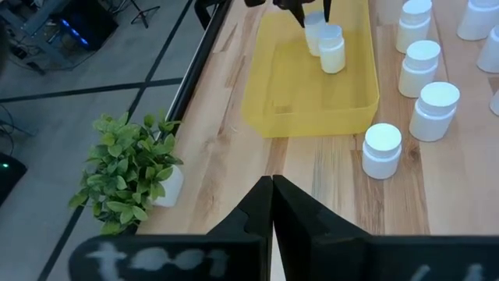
<question>Which is it in the photo: is the small plant at [132, 160] to the left or to the right of the yellow basket at [302, 101]?</question>
<answer>Left.</answer>
<question>If the robot picked up the bottle at [435, 105], would it need to carry it left or right to reach the yellow basket at [302, 101]?</question>
<answer>Left.</answer>
<question>is the small plant at [132, 160] down or up from the bottle at [435, 105] in the frame</question>
<answer>Down.</answer>
<question>Relative to the photo, should the yellow basket at [302, 101] be pushed down or up so it arrives at the small plant at [132, 160]?</question>
<answer>Down.</answer>
<question>So to get the bottle at [435, 105] to the yellow basket at [302, 101], are we moving it closer to the camera or farther from the camera?</question>
<answer>Farther.</answer>
